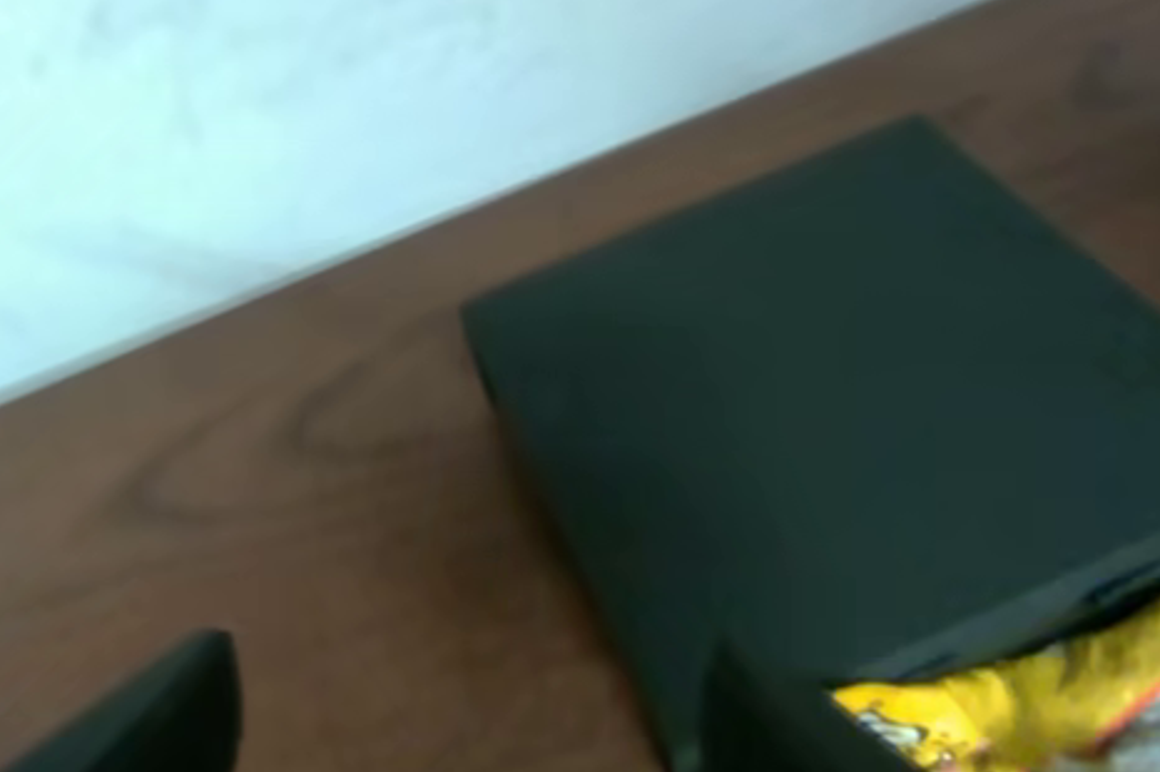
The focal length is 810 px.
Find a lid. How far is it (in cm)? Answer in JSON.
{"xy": [857, 364], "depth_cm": 26.6}
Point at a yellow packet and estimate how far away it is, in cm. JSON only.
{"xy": [1056, 698], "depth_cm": 23.3}
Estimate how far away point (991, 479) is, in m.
0.24
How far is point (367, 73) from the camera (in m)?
0.41
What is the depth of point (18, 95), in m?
0.37
